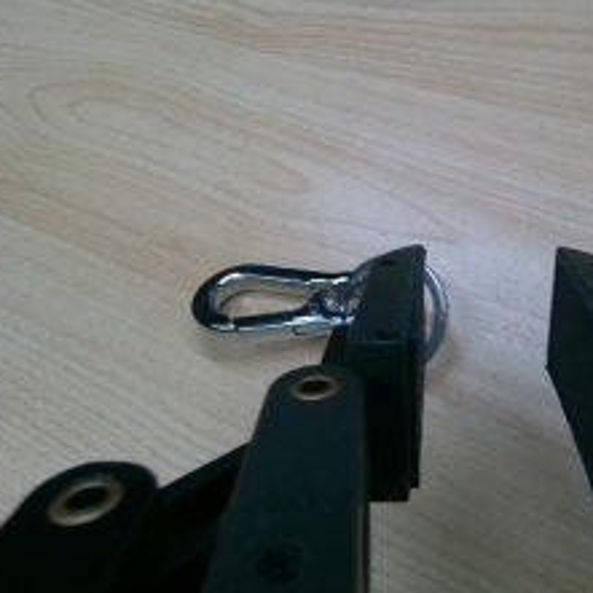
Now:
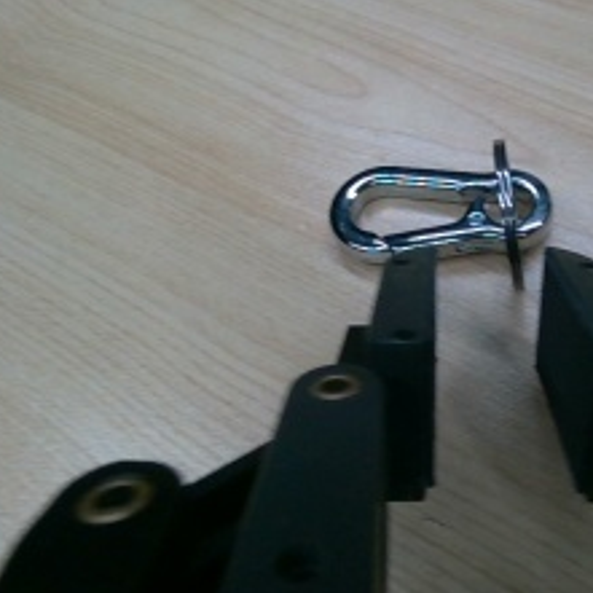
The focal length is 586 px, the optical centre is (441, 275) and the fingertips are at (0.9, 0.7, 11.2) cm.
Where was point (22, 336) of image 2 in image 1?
[5, 424]
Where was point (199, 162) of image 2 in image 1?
[164, 257]
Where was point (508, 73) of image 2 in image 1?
[431, 162]
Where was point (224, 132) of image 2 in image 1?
[185, 229]
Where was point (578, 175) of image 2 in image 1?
[491, 248]
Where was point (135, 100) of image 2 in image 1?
[107, 205]
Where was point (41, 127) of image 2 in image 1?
[25, 234]
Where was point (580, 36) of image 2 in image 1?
[493, 125]
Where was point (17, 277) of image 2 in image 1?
[1, 371]
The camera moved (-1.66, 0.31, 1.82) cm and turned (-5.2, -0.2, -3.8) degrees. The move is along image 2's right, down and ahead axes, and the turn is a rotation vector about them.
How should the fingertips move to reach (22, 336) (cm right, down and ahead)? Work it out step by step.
Match in image 1: (5, 424)
Lens distortion: small, but the shift is too small to rely on once the turn is undone
Depth: about 12.9 cm
Right of the camera = (x - centre x) * depth / focal length = (22 - 441) * 12.9 / 586 = -9.2 cm
Down from the camera = (y - centre y) * depth / focal length = (336 - 275) * 12.9 / 586 = 1.3 cm
From the fingertips = (right, down, depth) - fingertips = (-9.2, 1.3, 12.9) - (0.9, 0.7, 11.2) = (-10.1, 0.6, 1.7) cm
If I closed now, would that point be between the fingertips? no
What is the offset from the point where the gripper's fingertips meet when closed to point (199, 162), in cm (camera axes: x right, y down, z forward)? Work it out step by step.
Match in image 1: (164, 257)
Lens distortion: small
With the camera's turn undone = (164, 257) rotated by (5.2, 0.2, 3.8) degrees = (168, 185)
Shift in x = 168 - 199 = -31 px
Pixels from centre = 168 - 441 = -273 px
Depth = (focal length * move right - pixels from centre * move ahead) / shift = (586 * (-1.66) - (-273) * 1.82) / (-31) = (-972.76 - (-496.86)) / (-31) = -475.9 / (-31) = 15.4 cm
Right of the camera = (x - centre x) * depth / focal length = (199 - 441) * 15.4 / 586 = -6.4 cm
Down from the camera = (y - centre y) * depth / focal length = (162 - 275) * 15.4 / 586 = -3.0 cm
From the fingertips = (right, down, depth) - fingertips = (-6.4, -3.0, 15.4) - (0.9, 0.7, 11.2) = (-7.3, -3.7, 4.2) cm
If I closed now, would that point be between the fingertips? no
